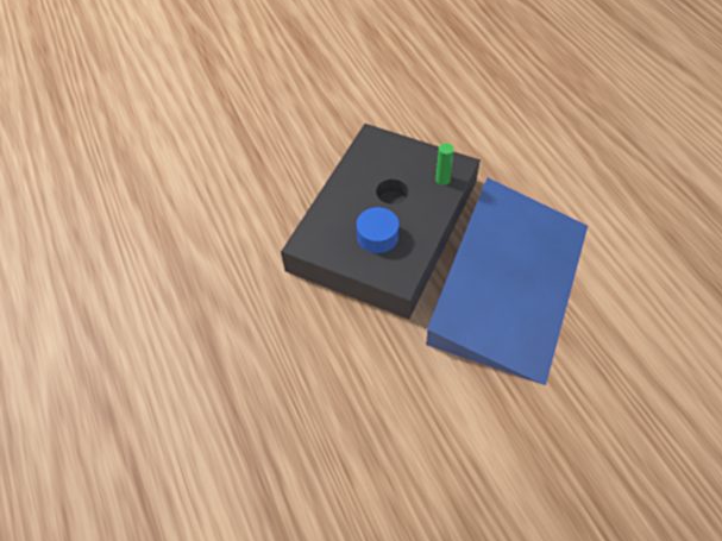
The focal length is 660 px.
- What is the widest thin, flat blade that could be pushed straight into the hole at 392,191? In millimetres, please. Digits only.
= 18
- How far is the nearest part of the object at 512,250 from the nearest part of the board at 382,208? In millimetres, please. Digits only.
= 7
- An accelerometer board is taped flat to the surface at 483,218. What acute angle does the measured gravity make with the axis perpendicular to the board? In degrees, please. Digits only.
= 15
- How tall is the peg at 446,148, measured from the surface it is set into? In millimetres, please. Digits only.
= 25
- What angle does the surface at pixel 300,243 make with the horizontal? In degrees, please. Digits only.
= 0
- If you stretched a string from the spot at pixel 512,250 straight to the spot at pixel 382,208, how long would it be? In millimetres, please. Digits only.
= 73
